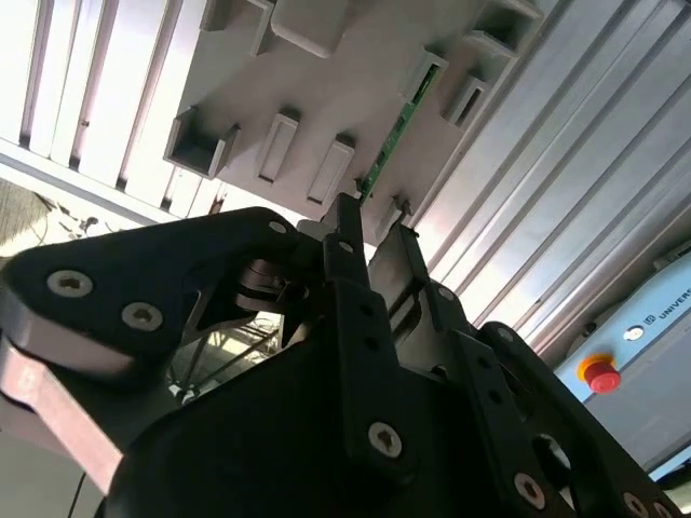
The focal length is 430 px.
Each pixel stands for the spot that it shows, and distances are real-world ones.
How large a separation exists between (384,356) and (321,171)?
0.274 metres

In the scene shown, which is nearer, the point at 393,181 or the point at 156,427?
the point at 156,427

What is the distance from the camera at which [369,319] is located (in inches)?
3.59

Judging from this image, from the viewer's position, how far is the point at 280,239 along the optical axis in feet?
0.364

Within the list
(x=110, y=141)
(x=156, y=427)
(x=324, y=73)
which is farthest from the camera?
(x=110, y=141)

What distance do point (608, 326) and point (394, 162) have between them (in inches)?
9.96

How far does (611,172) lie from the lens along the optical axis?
355mm

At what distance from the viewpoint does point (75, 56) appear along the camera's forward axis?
314mm

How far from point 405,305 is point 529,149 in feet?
0.894

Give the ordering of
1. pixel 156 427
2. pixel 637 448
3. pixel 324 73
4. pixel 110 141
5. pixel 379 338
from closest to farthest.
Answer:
pixel 156 427
pixel 379 338
pixel 324 73
pixel 110 141
pixel 637 448

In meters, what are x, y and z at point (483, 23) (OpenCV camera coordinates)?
(0.097, -0.161, 0.294)

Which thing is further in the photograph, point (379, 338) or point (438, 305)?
point (438, 305)

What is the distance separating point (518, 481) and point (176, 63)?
13.41 inches

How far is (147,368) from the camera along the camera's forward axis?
0.068 meters

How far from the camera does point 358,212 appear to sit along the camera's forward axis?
14.5 centimetres

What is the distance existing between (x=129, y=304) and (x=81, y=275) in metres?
0.010

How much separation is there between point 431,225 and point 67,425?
34.1 cm

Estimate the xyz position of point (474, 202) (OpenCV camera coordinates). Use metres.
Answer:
(0.113, -0.046, 0.370)

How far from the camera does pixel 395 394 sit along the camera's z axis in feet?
0.248

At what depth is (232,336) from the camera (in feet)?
4.849

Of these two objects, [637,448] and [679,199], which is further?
[637,448]

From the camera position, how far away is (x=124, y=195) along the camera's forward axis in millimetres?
368

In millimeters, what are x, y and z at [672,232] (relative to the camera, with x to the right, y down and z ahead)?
(296, -21, 382)
